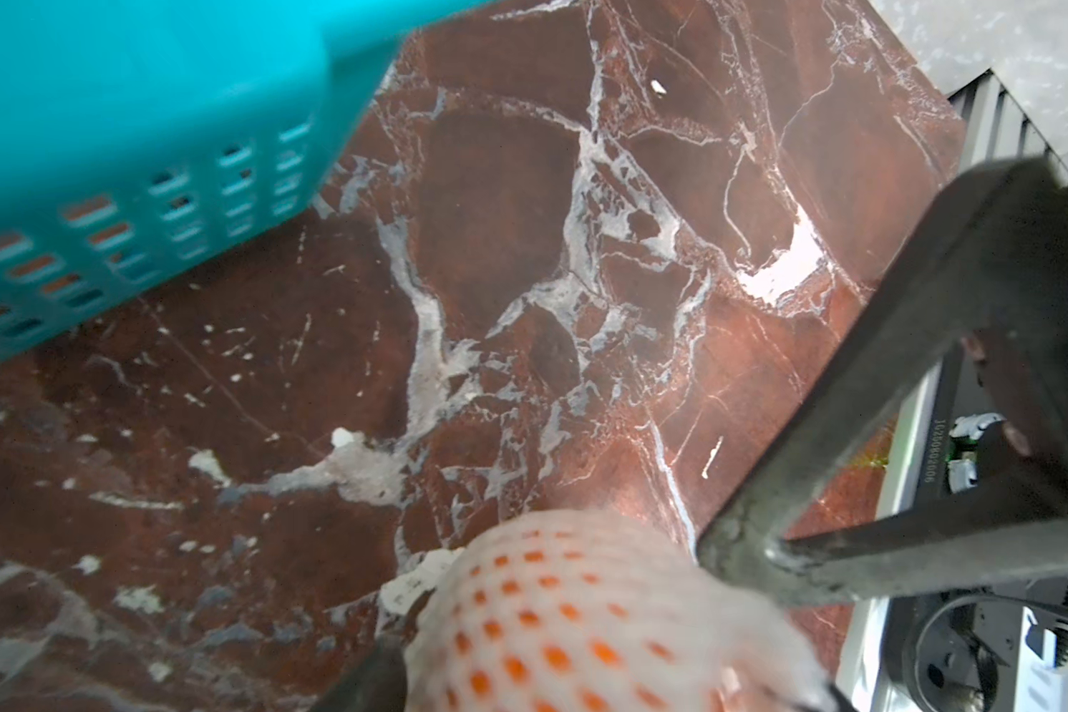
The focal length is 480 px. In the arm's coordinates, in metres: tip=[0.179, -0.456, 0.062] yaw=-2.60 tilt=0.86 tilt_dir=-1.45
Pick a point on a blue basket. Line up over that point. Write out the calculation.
Blue basket: at (132, 105)
Going straight down, the gripper lands at: (509, 625)
Gap right in the image ≈ -0.063 m
Gap up in the image ≈ 0.049 m
Image right, in the arm's axes = (cos(yaw), sin(yaw)) = (cos(-2.60), sin(-2.60)) = (-0.857, -0.516)
Image up, in the arm's axes = (-sin(yaw), cos(yaw)) = (0.516, -0.857)
Move = gap right · image right + gap up · image up = -0.063 · (-0.857, -0.516) + 0.049 · (0.516, -0.857) = (0.079, -0.009) m
Goal = tip + move = (0.179, -0.456) + (0.079, -0.009) = (0.258, -0.465) m
Length of the move = √(0.079² + (-0.009)²) = 0.080 m
Lined up before moving (within 0.02 m)? 0.080 ≥ 0.02, so no
